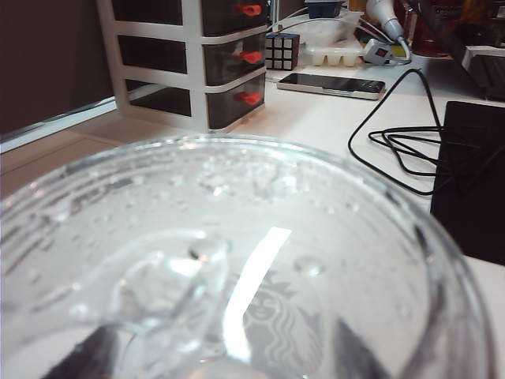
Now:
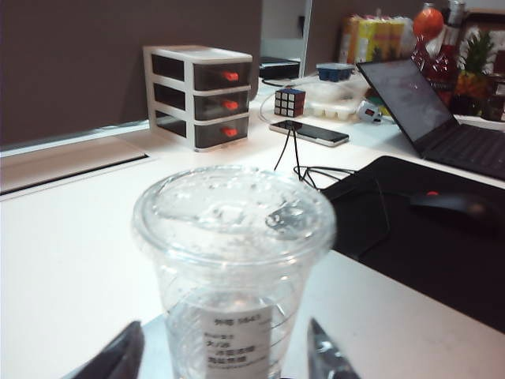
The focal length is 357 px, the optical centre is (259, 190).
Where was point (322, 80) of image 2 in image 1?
[317, 18]
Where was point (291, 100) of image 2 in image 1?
[287, 47]
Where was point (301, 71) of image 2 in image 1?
[276, 13]
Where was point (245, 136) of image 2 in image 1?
[262, 102]
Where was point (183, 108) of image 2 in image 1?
[182, 69]
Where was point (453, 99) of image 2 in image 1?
[459, 28]
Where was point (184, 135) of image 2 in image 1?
[186, 112]
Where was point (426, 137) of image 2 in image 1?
[476, 73]
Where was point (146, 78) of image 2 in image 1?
[103, 30]
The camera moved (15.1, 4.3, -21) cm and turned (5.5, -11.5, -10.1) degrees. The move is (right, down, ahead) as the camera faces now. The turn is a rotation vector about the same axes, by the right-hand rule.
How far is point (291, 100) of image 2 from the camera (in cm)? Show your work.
Same point in image 1: (287, 47)
Lens distortion: small
Corrected for the turn = (287, 47) rotated by (-5.5, 11.5, 10.1) degrees = (381, 94)
Parallax in x = 381 - 291 = 90 px
Pixels from centre = 381 - 259 = 122 px
Depth = (focal length · move right - pixels from centre · move ahead) / parallax = (357 · 15.1 - 122 · (-21)) / 90 = (5390.7 - (-2562)) / 90 = 7952.7 / 90 = 88.4 cm
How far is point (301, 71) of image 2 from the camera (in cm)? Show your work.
Same point in image 1: (276, 13)
Lens distortion: small
Corrected for the turn = (276, 13) rotated by (-5.5, 11.5, 10.1) degrees = (375, 60)
Parallax in x = 375 - 301 = 74 px
Pixels from centre = 375 - 259 = 116 px
Depth = (focal length · move right - pixels from centre · move ahead) / parallax = (357 · 15.1 - 116 · (-21)) / 74 = (5390.7 - (-2436)) / 74 = 7826.7 / 74 = 105.8 cm
